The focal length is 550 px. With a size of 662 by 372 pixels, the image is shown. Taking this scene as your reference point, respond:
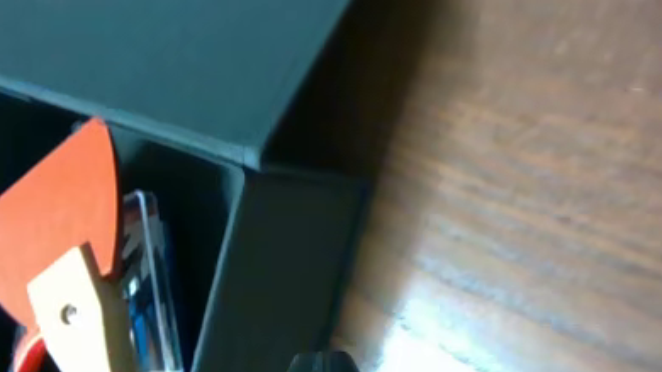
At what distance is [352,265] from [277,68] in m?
0.097

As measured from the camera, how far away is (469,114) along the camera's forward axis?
0.214 meters

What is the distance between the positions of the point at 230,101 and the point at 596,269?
0.136 metres

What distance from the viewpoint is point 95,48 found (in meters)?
0.213

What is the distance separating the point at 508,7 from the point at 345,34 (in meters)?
0.070

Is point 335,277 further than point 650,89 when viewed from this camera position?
Yes

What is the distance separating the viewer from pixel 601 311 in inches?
7.38

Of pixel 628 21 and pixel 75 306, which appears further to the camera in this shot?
pixel 75 306

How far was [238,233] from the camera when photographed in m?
0.169

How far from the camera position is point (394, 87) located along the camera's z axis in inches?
9.07

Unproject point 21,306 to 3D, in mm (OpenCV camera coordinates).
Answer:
(-140, 54, 243)

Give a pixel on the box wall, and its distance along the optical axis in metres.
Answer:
[267, 282], 0.189 metres

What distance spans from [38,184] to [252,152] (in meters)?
0.146

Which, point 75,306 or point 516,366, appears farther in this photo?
point 75,306

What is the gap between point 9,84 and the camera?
0.736 ft

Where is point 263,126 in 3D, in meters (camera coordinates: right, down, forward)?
(-0.020, -0.017, 0.163)

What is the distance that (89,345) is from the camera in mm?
220

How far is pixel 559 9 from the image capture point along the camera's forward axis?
0.200 meters
